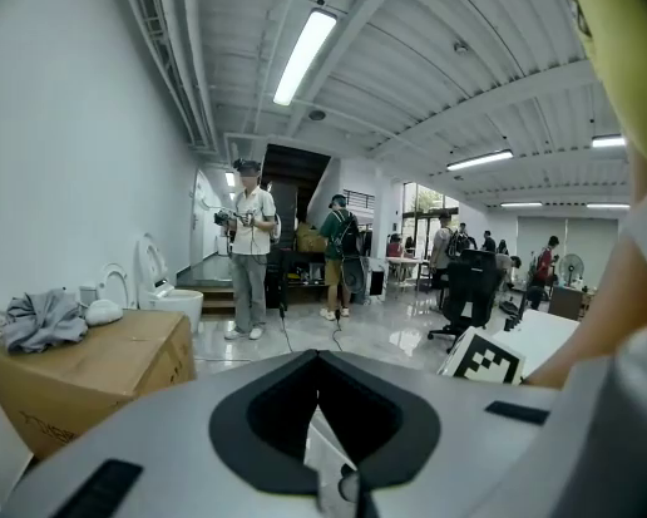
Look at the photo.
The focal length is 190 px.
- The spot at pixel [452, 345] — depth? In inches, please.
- 70.4 inches
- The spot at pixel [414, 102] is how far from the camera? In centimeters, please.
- 184.1 centimeters
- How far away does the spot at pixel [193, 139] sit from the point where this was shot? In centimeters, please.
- 222.1 centimeters
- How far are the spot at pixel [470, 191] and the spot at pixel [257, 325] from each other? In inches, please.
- 231.3 inches
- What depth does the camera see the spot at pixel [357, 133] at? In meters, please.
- 2.770 meters
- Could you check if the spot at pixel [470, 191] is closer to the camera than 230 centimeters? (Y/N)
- N
